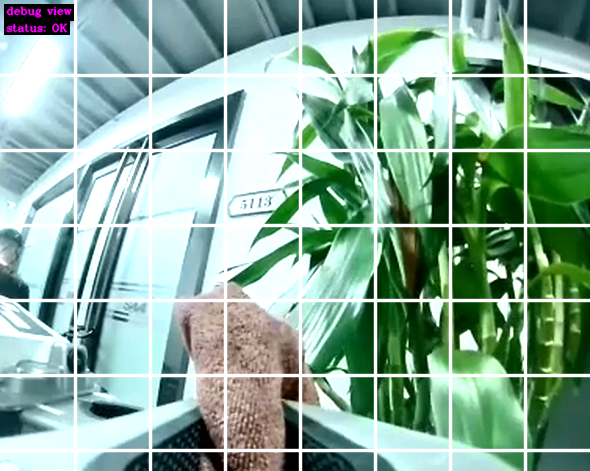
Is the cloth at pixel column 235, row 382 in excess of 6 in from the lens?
No.
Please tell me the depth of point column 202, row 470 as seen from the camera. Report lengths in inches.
2.2 in.
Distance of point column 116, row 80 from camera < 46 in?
No.
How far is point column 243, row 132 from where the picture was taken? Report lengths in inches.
46.6 in.
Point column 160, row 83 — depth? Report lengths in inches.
75.2 in.
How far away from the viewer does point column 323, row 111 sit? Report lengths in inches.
11.8 in.
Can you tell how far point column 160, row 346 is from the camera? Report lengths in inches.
34.1 in.
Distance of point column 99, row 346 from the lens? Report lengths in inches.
38.0 in.
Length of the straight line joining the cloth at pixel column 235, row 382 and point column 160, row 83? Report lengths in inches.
105.9 in.
